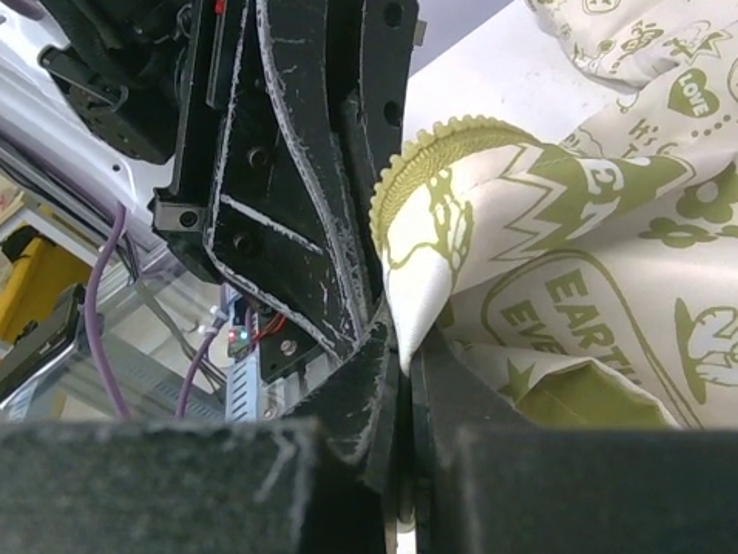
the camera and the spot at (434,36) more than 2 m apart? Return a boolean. false
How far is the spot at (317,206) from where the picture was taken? 0.167 m
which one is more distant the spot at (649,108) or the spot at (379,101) the spot at (649,108)
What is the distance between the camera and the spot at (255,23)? 0.175 m
